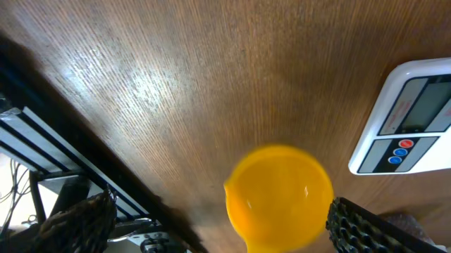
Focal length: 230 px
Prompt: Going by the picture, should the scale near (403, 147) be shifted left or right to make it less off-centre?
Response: left

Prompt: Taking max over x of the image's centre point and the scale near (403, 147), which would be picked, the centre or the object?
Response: the object

